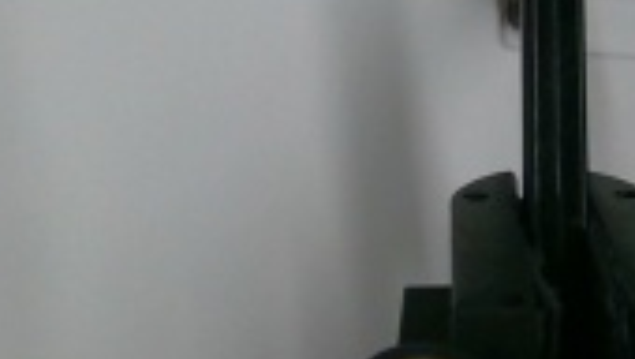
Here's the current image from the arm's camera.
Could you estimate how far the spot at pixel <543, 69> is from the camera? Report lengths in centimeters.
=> 9.2 cm
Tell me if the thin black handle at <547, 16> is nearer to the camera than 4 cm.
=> No
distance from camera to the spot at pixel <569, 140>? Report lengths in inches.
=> 3.5 in
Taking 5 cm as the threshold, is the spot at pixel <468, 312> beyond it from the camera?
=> Yes
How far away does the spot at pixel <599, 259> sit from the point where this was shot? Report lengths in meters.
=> 0.081 m
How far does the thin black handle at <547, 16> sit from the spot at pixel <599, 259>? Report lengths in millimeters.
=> 30 mm
